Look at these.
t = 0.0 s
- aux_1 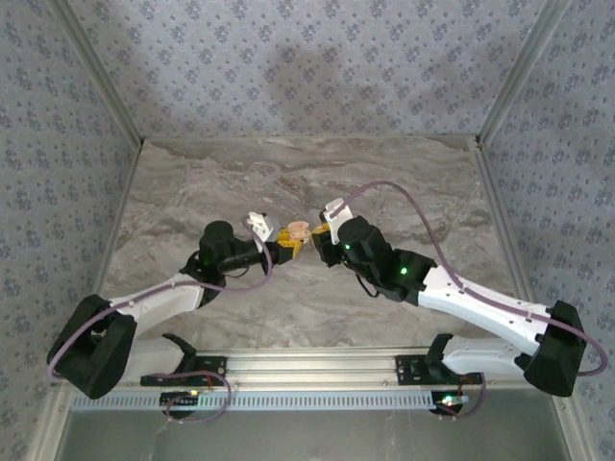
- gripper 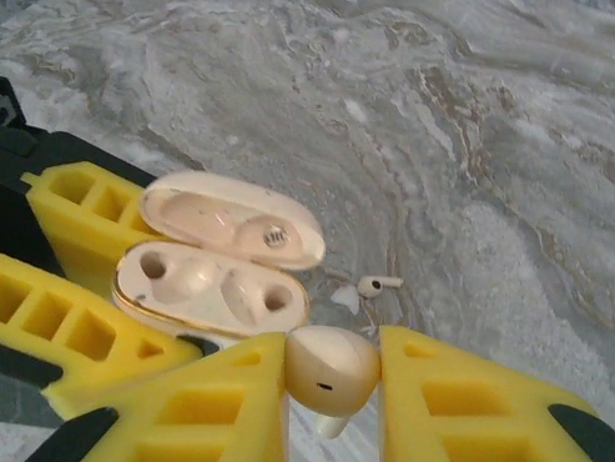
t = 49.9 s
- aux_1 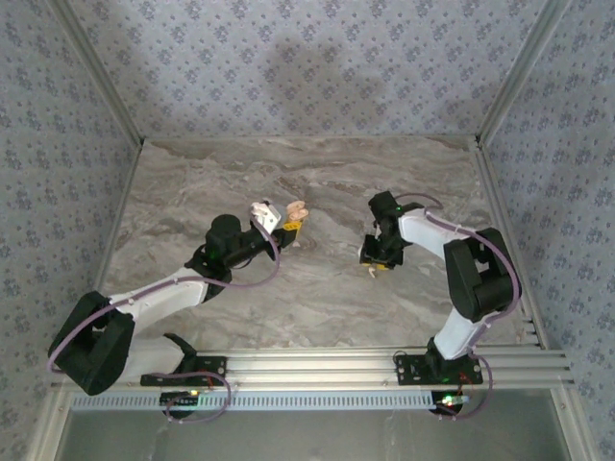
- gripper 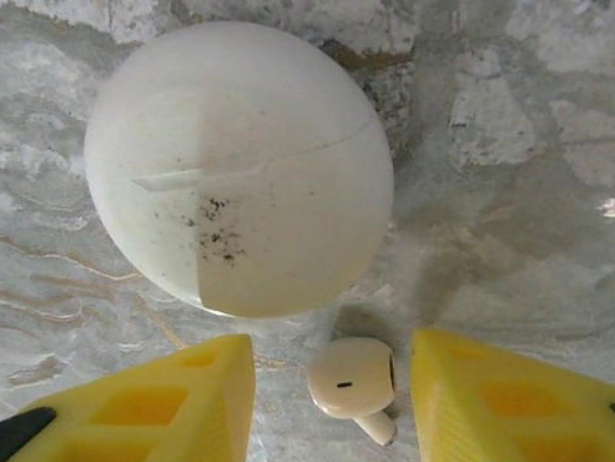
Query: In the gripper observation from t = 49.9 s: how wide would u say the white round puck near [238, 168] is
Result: about 0.05 m
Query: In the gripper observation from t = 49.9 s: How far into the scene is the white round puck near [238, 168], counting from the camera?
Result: about 0.07 m
